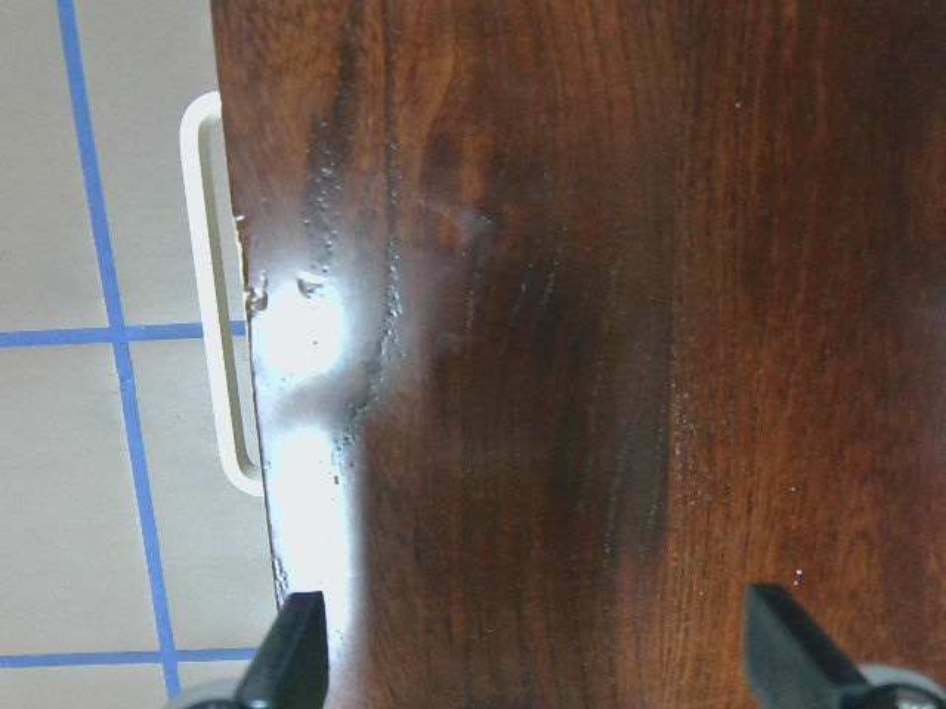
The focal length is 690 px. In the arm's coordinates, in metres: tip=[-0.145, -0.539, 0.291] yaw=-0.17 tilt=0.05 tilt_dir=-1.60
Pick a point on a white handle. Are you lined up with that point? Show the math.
White handle: pixel (201, 114)
Where the gripper would land: (511, 476)
Error right in the image ~ -0.117 m
Error up in the image ~ 0.135 m
Image right, in the arm's axes = (cos(yaw), sin(yaw)) = (cos(-0.17), sin(-0.17)) = (0.986, -0.169)
Image up, in the arm's axes = (-sin(yaw), cos(yaw)) = (0.169, 0.986)
Move = error right * image right + error up * image up = -0.117 * (0.986, -0.169) + 0.135 * (0.169, 0.986) = (-0.093, 0.153) m
Target = tip + move = (-0.145, -0.539) + (-0.093, 0.153) = (-0.238, -0.386) m
Distance to move = sqrt((-0.093)**2 + 0.153**2) = 0.179 m
Lined up (within 0.02 m)? 0.179 >= 0.02, so no
